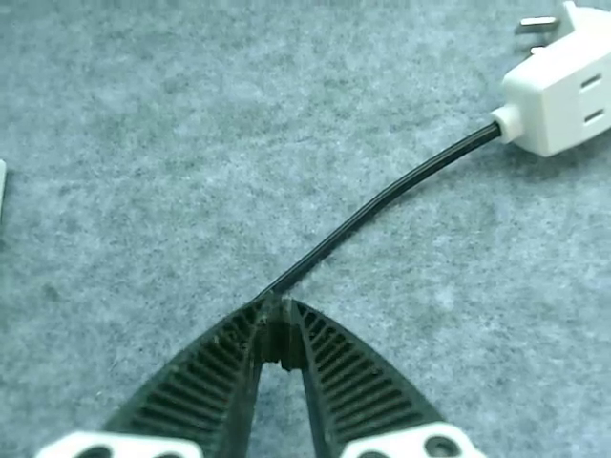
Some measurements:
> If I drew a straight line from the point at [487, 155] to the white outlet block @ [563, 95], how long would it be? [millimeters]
30 millimeters
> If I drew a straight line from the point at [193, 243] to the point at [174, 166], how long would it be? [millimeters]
31 millimeters
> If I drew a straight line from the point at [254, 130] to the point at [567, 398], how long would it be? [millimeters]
137 millimeters
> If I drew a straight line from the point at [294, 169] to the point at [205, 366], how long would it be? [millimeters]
83 millimeters
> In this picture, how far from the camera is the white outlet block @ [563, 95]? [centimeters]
13.2 centimeters
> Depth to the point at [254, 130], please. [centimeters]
16.2 centimeters
